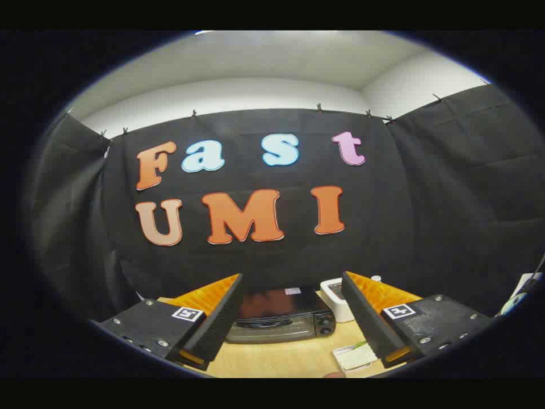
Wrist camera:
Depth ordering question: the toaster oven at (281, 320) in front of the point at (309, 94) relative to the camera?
yes
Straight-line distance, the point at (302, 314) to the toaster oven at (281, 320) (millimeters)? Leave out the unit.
65
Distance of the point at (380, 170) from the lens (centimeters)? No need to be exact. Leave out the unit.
95
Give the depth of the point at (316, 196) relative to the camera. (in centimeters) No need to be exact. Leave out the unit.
90
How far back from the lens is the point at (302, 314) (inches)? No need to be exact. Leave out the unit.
17
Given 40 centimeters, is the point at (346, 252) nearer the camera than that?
no
